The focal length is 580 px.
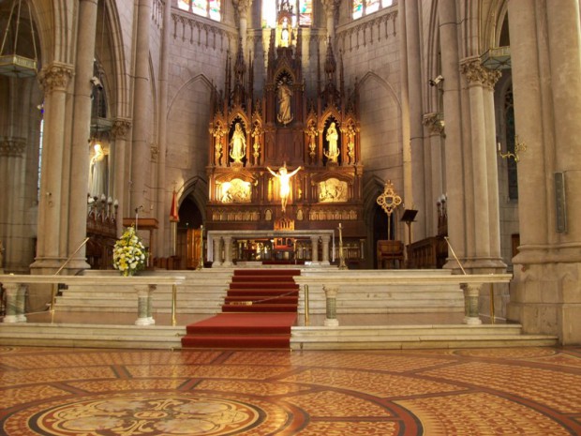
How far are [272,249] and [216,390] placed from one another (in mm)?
14244

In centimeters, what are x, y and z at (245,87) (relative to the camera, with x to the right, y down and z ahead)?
(-217, -623, 2759)

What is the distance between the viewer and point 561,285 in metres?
8.64

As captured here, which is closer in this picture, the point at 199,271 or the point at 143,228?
the point at 199,271

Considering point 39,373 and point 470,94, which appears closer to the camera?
point 39,373

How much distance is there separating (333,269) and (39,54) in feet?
44.4

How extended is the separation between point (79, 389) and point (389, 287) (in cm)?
809

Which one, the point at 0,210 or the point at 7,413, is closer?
the point at 7,413

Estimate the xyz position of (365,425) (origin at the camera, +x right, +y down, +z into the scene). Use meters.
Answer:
(0.53, 1.46, 4.07)

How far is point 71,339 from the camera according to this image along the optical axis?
28.5ft

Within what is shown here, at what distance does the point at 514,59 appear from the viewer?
9.69 metres

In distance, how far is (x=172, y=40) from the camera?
1040 inches

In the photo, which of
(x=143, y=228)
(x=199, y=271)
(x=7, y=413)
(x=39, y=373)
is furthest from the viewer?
(x=143, y=228)

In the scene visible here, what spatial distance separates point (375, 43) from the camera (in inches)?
1062

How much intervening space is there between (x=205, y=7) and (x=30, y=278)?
21645mm

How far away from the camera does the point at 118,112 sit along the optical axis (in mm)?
20156

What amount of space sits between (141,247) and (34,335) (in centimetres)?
494

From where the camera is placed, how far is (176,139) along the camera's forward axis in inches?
1043

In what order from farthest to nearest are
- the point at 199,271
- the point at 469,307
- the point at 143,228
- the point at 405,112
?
1. the point at 405,112
2. the point at 143,228
3. the point at 199,271
4. the point at 469,307

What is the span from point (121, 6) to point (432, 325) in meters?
15.9

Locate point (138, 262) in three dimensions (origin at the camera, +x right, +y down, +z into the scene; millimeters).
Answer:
(-3578, 1035, 13555)

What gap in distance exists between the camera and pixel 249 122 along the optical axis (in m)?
26.1

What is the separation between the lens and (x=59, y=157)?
1444 cm
